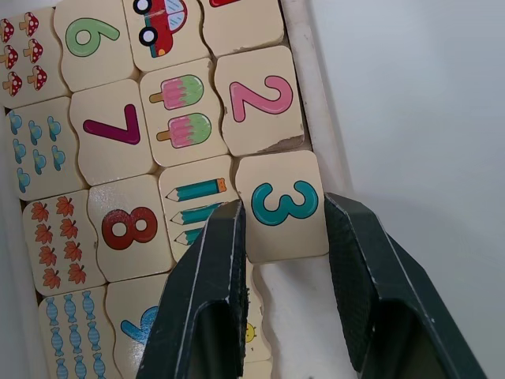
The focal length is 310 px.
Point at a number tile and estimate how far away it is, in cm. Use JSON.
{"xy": [279, 187], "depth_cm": 10.1}
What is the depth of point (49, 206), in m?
0.118
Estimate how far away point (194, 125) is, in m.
0.112
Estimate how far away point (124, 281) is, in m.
0.113
